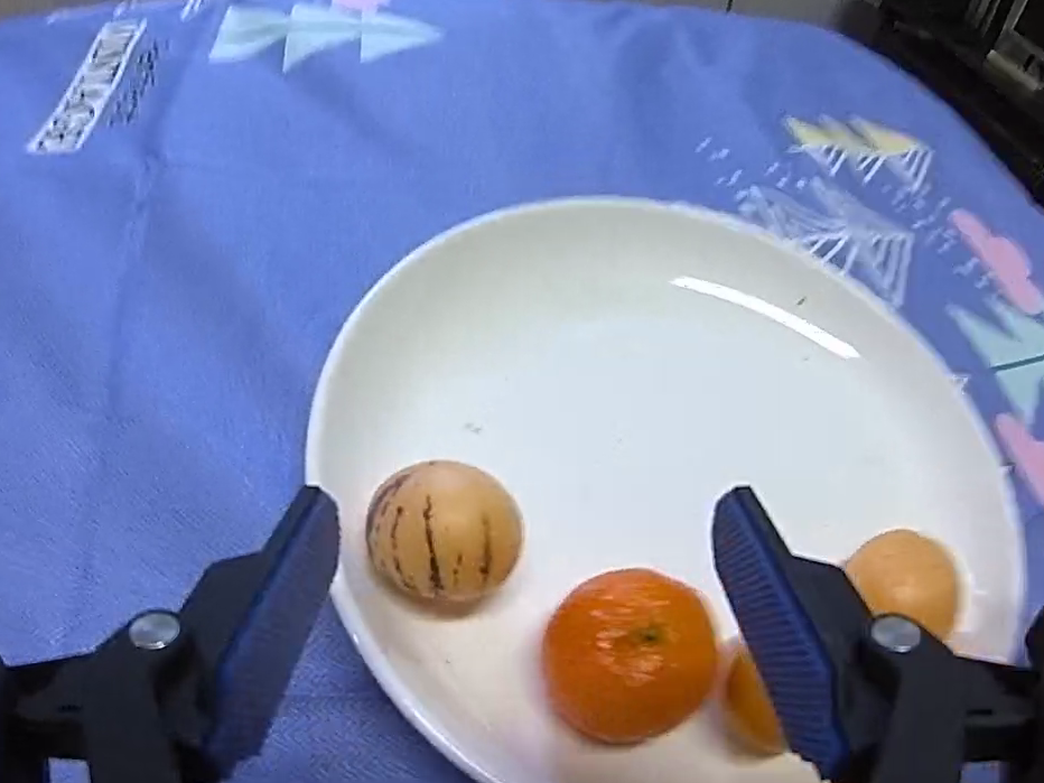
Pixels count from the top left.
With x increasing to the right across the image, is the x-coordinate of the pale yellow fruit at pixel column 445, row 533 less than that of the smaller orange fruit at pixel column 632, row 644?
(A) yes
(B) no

A

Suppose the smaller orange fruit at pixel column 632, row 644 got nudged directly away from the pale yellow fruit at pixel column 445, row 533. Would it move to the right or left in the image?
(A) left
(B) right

B

